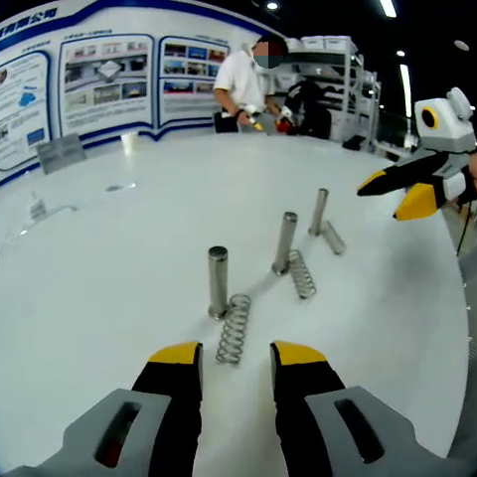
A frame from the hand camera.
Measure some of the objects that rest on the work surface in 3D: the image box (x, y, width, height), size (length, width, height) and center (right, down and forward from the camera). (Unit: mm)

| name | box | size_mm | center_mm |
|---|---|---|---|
| metal pin | [208, 246, 20, 73] | [13, 10, 58] | [-14, 33, 136] |

